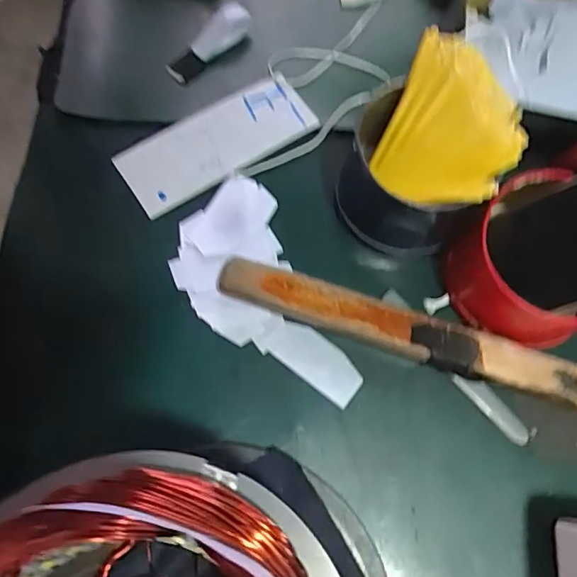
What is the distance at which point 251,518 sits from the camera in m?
0.17

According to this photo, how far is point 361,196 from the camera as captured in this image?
0.38 metres

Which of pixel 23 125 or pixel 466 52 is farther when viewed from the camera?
pixel 23 125

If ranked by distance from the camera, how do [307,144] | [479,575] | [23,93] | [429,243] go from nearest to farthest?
[479,575] < [429,243] < [307,144] < [23,93]

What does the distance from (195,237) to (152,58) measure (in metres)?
0.17

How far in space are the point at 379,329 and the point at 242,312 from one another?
3.71 inches

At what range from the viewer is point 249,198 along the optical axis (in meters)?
0.39

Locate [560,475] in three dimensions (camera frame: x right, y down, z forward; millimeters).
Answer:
(177, 122, 336)

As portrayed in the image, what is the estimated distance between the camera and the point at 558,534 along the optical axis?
1.043 feet

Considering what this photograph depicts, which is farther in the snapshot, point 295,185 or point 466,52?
point 295,185

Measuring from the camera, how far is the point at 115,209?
39.2cm

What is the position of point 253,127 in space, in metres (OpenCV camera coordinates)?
(-0.028, -0.128, 0.413)

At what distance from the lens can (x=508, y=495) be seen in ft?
1.09

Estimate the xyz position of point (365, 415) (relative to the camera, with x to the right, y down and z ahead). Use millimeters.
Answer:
(52, 85, 346)

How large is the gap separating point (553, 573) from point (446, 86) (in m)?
0.31

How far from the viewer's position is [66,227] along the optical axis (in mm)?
411

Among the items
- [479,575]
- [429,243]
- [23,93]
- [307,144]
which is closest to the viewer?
[479,575]

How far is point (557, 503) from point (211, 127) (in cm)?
36.1

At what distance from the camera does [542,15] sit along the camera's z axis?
0.42 meters

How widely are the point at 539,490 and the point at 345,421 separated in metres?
0.13

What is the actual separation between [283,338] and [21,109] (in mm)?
1290

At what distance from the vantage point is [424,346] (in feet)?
1.10
